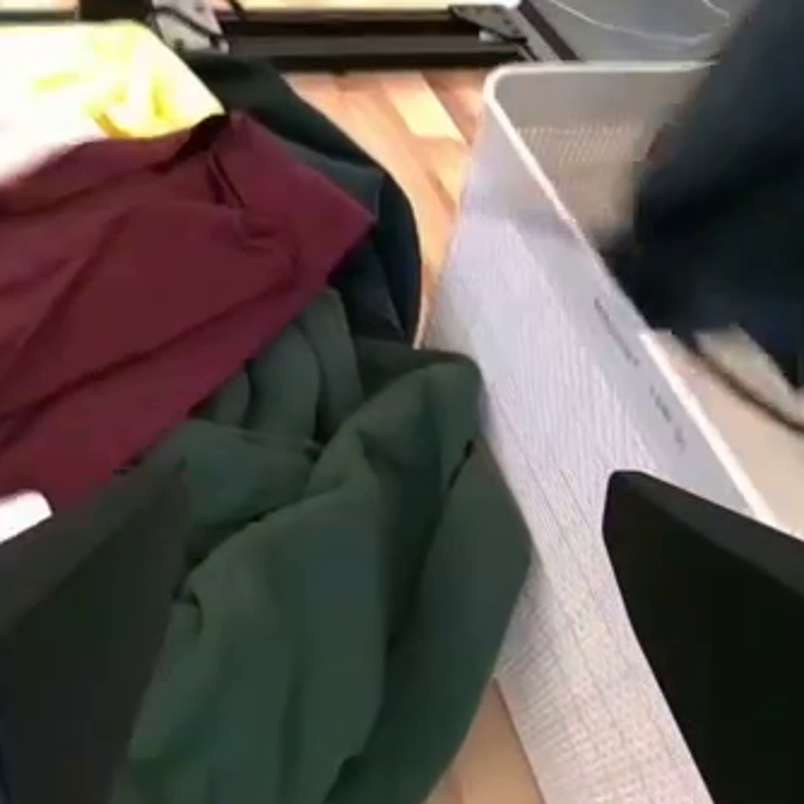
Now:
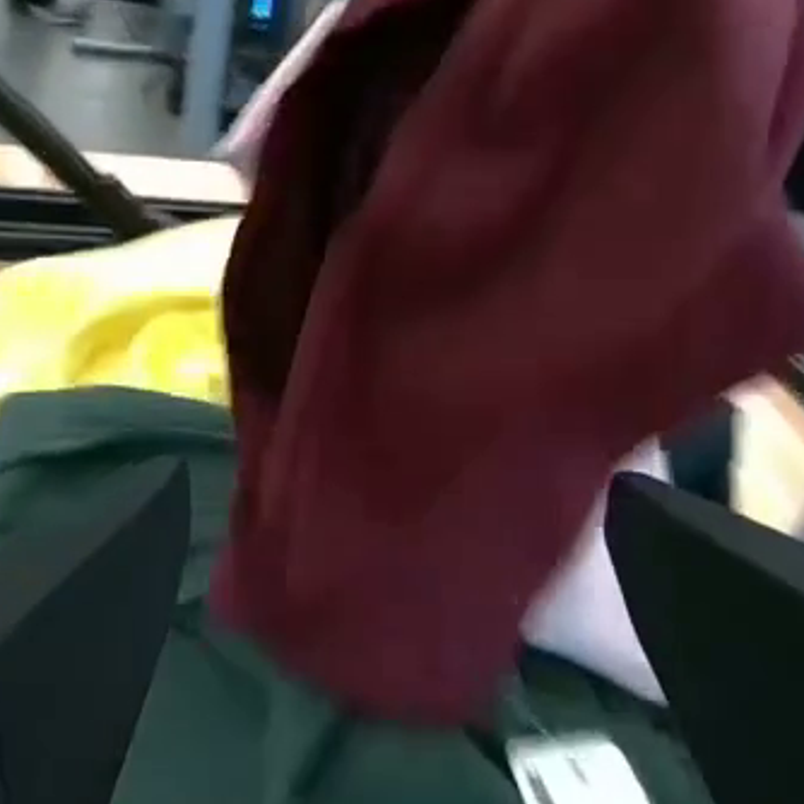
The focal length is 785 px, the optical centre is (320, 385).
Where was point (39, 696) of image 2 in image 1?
on the gripper
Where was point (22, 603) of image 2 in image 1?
on the gripper
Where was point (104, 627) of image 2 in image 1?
on the gripper
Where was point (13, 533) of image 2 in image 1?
out of view
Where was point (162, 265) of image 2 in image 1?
out of view
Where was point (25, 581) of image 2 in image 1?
on the gripper
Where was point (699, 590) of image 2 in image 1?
on the gripper
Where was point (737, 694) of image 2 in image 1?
on the gripper
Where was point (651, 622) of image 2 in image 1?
on the gripper
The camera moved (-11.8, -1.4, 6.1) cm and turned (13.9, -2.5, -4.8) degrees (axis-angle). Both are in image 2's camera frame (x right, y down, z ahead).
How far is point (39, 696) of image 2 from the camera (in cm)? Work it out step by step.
In image 1: it moves with the camera, so can't triangulate
Estimated depth: about 6.6 cm
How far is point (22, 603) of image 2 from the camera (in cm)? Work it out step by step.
In image 1: it moves with the camera, so can't triangulate
Estimated depth: about 6.6 cm
